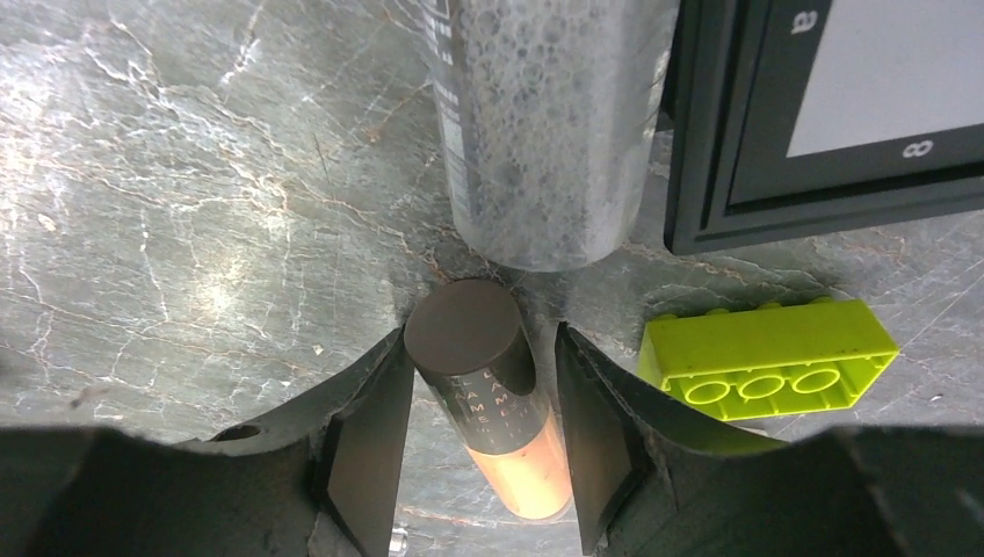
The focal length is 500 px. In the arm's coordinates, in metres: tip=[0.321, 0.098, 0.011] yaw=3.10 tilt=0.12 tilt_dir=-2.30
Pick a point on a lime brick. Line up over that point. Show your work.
Lime brick: pixel (765, 354)
Spot straight below the gripper: (484, 336)
Offset right in the picture ≈ 0.076 m
Offset up in the picture ≈ 0.006 m (measured parallel to the ground, though from here the point appears below the landing spot)
Picture right, in the arm's axes = (cos(yaw), sin(yaw)) = (cos(3.10), sin(3.10)) = (-0.999, 0.042)
Picture up, in the arm's axes = (-sin(yaw), cos(yaw)) = (-0.042, -0.999)
Move = offset right × picture right + offset up × picture up = 0.076 × (-0.999, 0.042) + 0.006 × (-0.042, -0.999) = (-0.076, -0.003) m
Goal = tip + move = (0.321, 0.098) + (-0.076, -0.003) = (0.245, 0.095) m
Distance to move = √((-0.076)² + (-0.003)²) = 0.076 m
Already lined up (within 0.02 m)? 0.076 ≥ 0.02, so no
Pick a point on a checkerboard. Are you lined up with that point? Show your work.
Checkerboard: pixel (836, 103)
Spot straight below the gripper: (484, 336)
Offset right in the picture ≈ 0.042 m
Offset up in the picture ≈ 0.089 m
Picture right, in the arm's axes = (cos(yaw), sin(yaw)) = (cos(3.10), sin(3.10)) = (-0.999, 0.042)
Picture up, in the arm's axes = (-sin(yaw), cos(yaw)) = (-0.042, -0.999)
Move = offset right × picture right + offset up × picture up = 0.042 × (-0.999, 0.042) + 0.089 × (-0.042, -0.999) = (-0.046, -0.087) m
Goal = tip + move = (0.321, 0.098) + (-0.046, -0.087) = (0.275, 0.011) m
Distance to move = √((-0.046)² + (-0.087)²) = 0.098 m
Lined up (within 0.02 m)? 0.098 ≥ 0.02, so no
